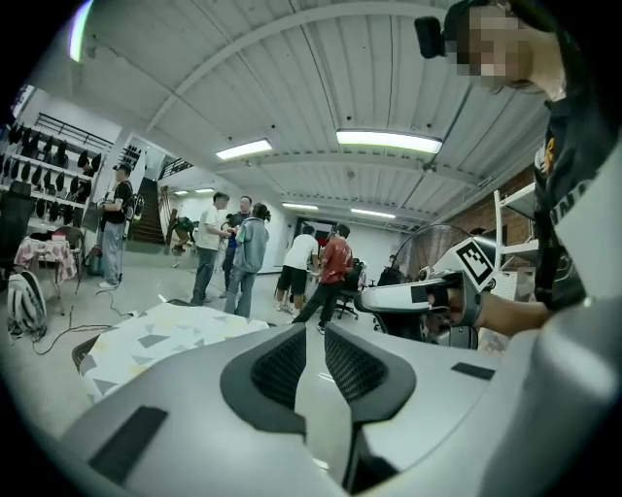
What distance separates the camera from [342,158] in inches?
89.19

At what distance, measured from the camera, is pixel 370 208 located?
3.989 metres

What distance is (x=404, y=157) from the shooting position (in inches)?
75.65

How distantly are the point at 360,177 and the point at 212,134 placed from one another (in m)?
3.204

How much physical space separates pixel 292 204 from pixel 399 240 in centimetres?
367.0

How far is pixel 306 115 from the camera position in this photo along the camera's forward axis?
63.86 inches

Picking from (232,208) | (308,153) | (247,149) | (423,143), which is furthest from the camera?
(232,208)

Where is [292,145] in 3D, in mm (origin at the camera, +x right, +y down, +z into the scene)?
(-410, -1925, 2318)

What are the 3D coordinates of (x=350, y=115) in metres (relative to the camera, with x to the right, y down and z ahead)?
(0.467, -1.759, 1.482)

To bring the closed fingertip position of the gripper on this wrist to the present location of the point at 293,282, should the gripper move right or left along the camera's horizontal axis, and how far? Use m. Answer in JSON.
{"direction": "left", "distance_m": 0.332}

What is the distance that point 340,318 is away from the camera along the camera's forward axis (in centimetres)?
259.8

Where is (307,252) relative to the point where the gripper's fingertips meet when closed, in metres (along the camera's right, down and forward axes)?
(-0.120, -0.011, 2.249)

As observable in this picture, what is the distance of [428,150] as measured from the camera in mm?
1227

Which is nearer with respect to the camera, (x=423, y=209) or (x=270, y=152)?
(x=270, y=152)

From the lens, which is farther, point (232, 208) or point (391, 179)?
point (232, 208)

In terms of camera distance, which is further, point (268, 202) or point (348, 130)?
point (268, 202)

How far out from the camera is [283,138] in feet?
7.098

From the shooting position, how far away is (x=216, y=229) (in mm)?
1731

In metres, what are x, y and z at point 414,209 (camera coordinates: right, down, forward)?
(2.785, -1.150, 3.543)

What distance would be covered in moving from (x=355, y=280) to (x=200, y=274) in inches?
109.02

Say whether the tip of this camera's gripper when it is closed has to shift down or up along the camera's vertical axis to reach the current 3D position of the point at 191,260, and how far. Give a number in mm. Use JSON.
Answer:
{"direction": "down", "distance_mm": 239}

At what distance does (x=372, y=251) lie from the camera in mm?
4636

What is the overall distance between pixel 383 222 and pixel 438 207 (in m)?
1.797

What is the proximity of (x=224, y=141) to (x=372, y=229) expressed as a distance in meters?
4.726

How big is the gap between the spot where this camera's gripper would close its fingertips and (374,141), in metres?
1.988

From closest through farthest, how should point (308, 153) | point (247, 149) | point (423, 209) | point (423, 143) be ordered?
1. point (423, 143)
2. point (247, 149)
3. point (308, 153)
4. point (423, 209)

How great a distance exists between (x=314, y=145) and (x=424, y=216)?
343.4cm
